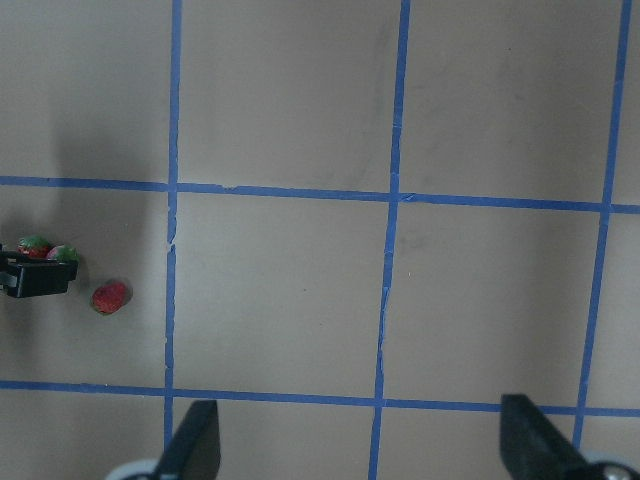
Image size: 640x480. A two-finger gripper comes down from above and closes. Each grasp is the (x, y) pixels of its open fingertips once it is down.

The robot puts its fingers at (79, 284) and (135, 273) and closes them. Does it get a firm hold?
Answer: No

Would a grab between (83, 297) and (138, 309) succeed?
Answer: Yes

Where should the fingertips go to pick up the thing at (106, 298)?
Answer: [[99, 276], [123, 317]]

